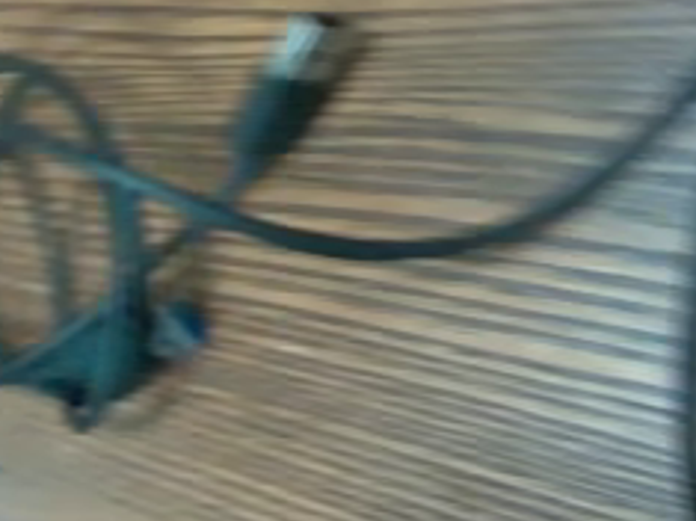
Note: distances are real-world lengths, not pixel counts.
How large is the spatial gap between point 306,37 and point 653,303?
0.276 ft

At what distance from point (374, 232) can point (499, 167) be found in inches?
1.07

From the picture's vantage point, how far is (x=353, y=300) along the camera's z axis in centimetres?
18.4

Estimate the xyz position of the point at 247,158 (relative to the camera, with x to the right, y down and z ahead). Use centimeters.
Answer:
(-2.1, -2.1, 20.0)

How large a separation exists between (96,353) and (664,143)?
13.2cm

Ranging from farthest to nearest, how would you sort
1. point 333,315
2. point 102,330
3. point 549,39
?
point 102,330 → point 333,315 → point 549,39

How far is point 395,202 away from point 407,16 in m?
0.034

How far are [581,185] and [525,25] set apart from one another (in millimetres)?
30

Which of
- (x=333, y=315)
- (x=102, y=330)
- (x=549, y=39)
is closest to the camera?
(x=549, y=39)

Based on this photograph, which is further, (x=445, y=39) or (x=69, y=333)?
(x=69, y=333)

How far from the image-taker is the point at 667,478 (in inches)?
5.94

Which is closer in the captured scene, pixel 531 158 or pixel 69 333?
pixel 531 158

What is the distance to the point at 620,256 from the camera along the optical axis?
0.157 m

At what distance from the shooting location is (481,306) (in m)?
0.170

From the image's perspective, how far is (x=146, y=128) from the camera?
0.712ft

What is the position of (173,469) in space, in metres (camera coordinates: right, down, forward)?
(-0.039, 0.046, 0.209)

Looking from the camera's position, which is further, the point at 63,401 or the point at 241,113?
the point at 63,401

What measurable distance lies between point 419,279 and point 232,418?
5.3 centimetres

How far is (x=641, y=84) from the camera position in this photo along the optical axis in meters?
0.156

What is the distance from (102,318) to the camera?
21.9 cm

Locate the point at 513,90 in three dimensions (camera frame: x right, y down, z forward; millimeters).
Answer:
(28, -29, 168)

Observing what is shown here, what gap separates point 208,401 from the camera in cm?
20.4

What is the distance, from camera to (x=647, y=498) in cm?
15.3
